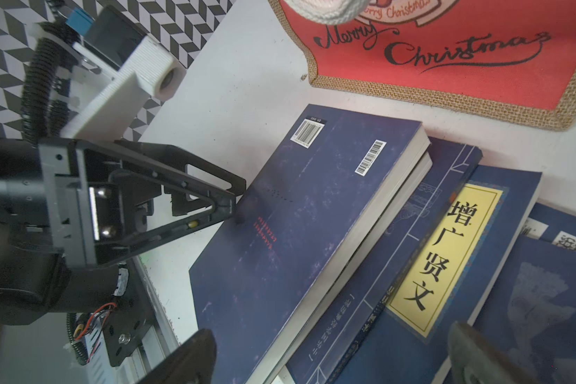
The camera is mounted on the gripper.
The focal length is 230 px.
How far does the navy book seen at [395, 373] sit to either side of the jaws?
=> 4.5 centimeters to the right
Estimate the distance from the fingertips to the dark book seen at [551, 226].
=> 14.6 centimeters
Report the distance the navy book seen at [395, 373] lies ahead of the fingertips along the gripper's heading.
=> 1.6 centimeters
Estimate the vertical offset, in the gripper's own frame, from the end-effector axis to the navy book seen at [395, 373].
=> 4.9 centimeters down
